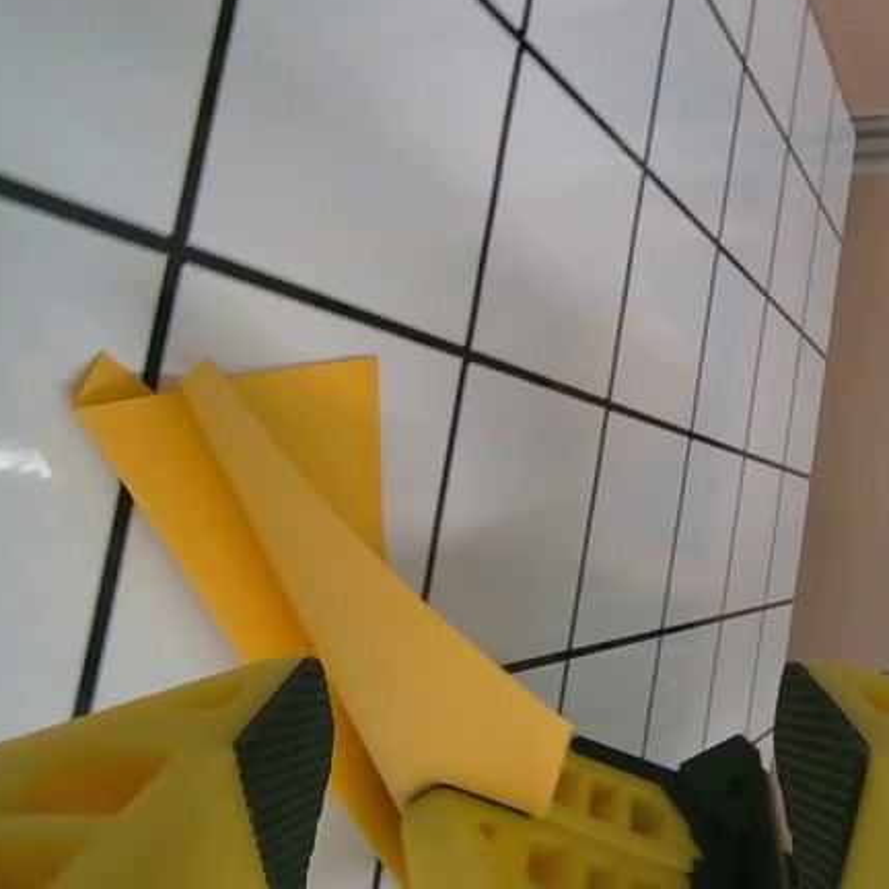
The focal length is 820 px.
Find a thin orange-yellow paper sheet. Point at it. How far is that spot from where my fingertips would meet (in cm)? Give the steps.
Where the fingertips would meet: at (553, 696), depth ≈ 9.4 cm
Thin orange-yellow paper sheet: at (254, 468), depth ≈ 15.7 cm
Ahead = object depth − fingertip depth = 15.7 − 9.4 = 6.3 cm
Right of the fingertips ≈ -5.7 cm
Down from the fingertips ≈ -2.1 cm
Total distance = √(ahead² + right² + down²) = √(6.3² + (-5.7)² + (-2.1)²) = 8.8 cm
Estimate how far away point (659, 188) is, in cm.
35.3
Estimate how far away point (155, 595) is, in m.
0.162
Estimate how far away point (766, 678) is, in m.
0.605
